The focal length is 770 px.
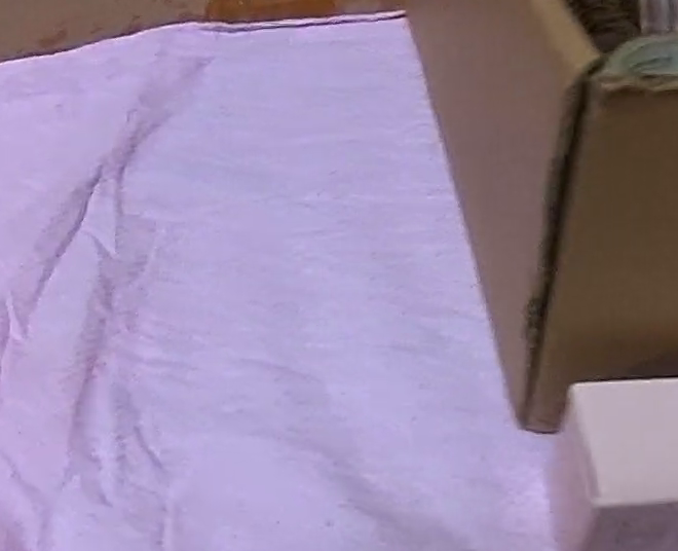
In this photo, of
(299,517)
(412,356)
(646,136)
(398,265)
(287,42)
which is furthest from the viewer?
(287,42)

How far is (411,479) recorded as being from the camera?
181mm

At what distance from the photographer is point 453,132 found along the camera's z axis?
235mm

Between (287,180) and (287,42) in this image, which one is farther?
(287,42)

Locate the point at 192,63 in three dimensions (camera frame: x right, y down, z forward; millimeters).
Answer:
(-64, -94, 322)

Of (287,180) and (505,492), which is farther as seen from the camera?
(287,180)

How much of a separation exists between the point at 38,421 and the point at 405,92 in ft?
0.59

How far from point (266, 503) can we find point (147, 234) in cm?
10.8

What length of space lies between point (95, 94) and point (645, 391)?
0.26 metres

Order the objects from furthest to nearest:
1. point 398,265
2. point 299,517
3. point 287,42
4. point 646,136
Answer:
point 287,42 > point 398,265 > point 299,517 > point 646,136

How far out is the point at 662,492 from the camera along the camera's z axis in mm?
134

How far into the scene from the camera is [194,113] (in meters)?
0.29

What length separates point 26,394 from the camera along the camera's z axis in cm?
20.6

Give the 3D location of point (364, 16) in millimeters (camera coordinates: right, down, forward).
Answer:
(10, -120, 339)

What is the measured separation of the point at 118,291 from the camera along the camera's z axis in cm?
23.2

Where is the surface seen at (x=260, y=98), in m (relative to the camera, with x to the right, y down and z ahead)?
(-0.031, -0.071, 0.298)

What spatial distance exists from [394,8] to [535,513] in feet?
0.83

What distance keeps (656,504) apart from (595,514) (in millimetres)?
13

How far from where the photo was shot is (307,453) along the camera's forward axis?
0.19m

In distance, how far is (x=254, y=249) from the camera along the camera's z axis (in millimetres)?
240

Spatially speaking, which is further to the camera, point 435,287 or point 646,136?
point 435,287

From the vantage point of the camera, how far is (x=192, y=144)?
281mm

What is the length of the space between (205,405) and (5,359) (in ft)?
0.23
